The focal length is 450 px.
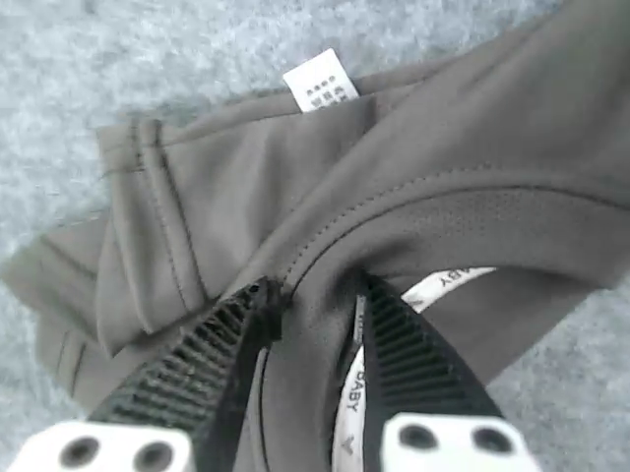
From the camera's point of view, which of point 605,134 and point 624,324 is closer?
point 605,134

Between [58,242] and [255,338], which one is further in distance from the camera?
[58,242]

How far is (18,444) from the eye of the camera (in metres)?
0.228

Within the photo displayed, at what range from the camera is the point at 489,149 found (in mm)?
119

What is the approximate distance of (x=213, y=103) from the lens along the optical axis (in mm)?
142

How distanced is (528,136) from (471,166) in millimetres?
16

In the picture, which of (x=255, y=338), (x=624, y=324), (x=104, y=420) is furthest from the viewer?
(x=624, y=324)

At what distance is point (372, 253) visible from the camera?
12.8 centimetres

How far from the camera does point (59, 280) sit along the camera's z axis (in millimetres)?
170

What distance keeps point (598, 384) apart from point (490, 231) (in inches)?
3.19

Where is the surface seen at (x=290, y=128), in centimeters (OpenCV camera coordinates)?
(-0.6, -3.1, 13.6)

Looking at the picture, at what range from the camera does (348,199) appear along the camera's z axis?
129 millimetres

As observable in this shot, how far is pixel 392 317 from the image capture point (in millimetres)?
110

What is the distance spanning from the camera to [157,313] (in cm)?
15.4

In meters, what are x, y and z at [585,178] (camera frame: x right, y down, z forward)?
(0.073, -0.014, 0.119)

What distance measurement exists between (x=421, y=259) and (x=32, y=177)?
0.469 ft

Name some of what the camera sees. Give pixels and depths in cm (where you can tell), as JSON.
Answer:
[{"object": "small white care label", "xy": [320, 82], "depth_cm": 13.1}, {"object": "white printed neck tape", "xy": [448, 283]}]

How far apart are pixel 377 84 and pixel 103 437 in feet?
0.360
